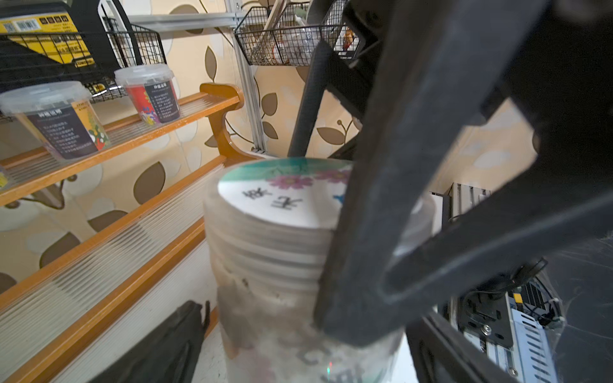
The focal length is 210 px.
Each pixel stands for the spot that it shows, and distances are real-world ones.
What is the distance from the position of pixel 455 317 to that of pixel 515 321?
87mm

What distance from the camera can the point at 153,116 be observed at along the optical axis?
1.010 feet

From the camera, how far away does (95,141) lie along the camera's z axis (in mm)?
253

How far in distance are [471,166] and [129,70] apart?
2.518ft

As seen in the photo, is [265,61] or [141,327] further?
[265,61]

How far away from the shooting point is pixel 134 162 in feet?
1.79

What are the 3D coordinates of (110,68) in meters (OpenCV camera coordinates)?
(-0.316, -0.187, 0.346)

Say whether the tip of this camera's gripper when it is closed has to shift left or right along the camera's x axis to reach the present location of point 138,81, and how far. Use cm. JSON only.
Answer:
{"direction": "left", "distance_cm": 21.8}

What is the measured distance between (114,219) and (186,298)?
1.003ft

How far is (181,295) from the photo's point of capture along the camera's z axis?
1.380 feet

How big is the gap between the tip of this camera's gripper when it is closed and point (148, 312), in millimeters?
454

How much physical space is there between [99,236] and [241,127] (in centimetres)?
59.1

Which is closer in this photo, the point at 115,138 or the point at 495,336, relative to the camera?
the point at 115,138

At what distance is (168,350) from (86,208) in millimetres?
611

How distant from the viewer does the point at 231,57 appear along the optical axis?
72.8 cm

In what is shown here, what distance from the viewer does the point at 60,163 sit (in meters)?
0.23

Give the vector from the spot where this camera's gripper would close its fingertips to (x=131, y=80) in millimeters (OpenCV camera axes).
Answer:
(-226, -184, 181)

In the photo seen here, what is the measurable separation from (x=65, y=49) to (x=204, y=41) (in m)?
0.43

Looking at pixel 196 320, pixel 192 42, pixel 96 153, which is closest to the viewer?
pixel 196 320

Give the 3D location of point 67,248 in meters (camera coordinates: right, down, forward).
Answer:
(-0.527, 0.119, 0.472)

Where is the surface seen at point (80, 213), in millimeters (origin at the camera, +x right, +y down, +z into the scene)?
(-504, 46, 478)

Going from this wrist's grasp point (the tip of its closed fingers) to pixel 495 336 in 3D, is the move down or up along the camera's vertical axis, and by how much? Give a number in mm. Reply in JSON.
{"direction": "down", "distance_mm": 158}

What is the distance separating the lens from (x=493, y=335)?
0.33 meters

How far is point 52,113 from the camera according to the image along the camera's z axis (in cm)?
21.7

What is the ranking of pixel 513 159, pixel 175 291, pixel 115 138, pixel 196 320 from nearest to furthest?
pixel 196 320, pixel 115 138, pixel 175 291, pixel 513 159

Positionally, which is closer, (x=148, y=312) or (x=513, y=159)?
(x=148, y=312)

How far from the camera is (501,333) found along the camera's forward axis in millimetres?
328
